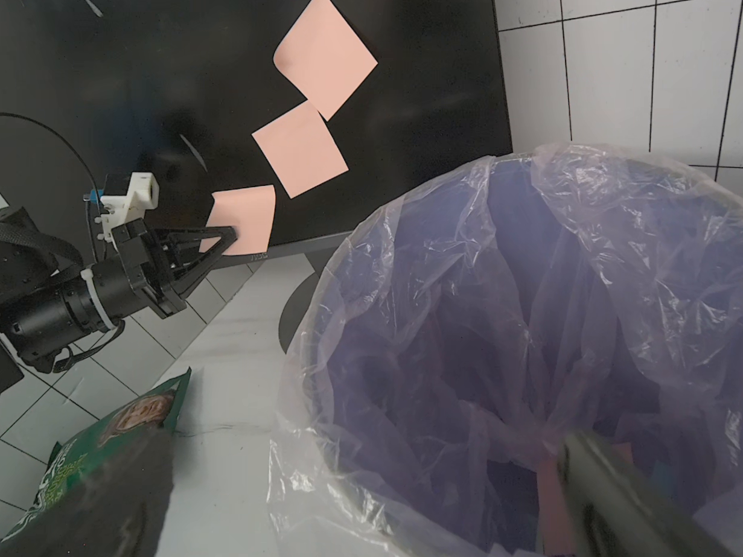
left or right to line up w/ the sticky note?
left
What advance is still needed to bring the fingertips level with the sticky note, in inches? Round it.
13in
